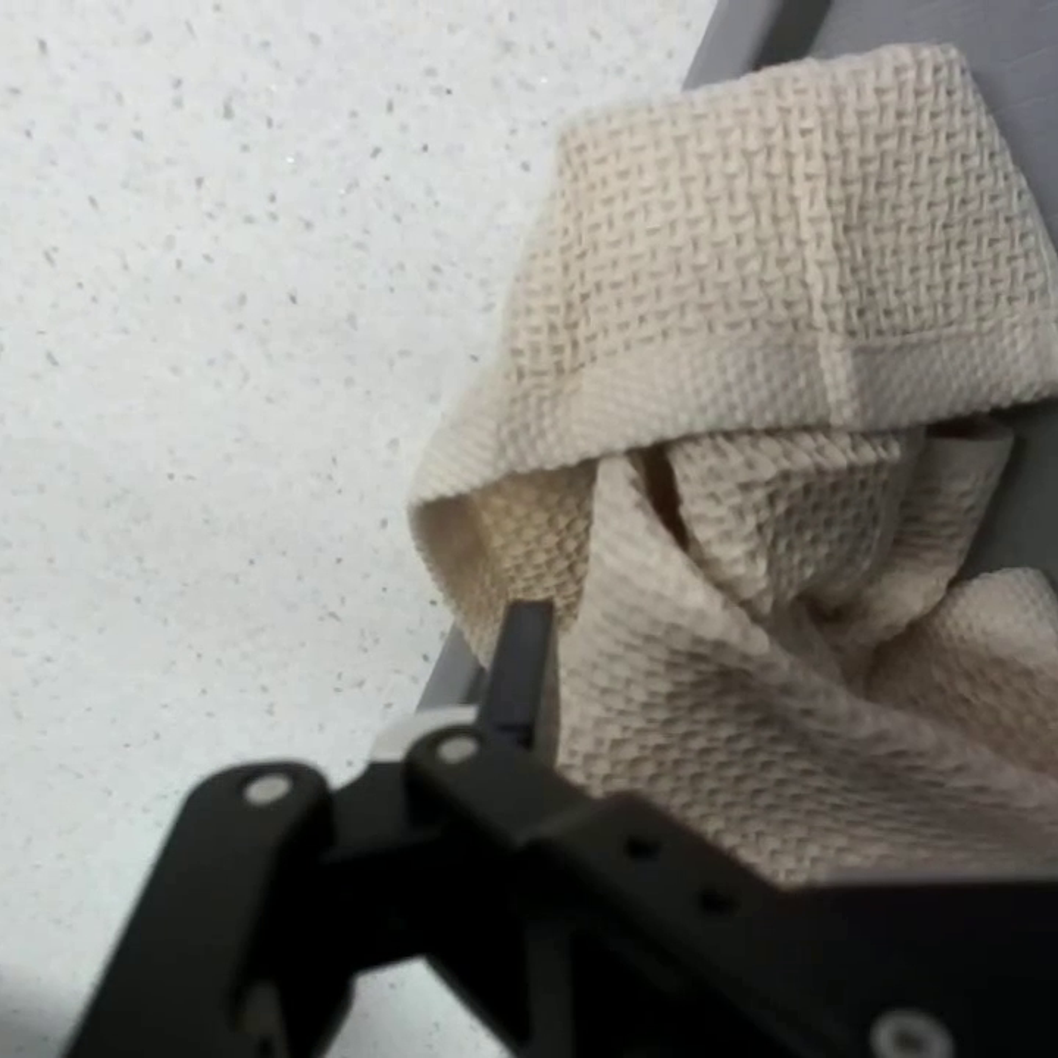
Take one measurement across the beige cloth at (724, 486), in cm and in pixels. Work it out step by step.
True span ≈ 13.2 cm
Endpoints: (414, 527), (1007, 450)
Span in pixels = sqrt((1007 - 414)^2 + (527 - 450)^2) = 598 px
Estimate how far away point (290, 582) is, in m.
0.31
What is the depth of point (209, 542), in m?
0.31
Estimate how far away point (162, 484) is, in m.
0.30
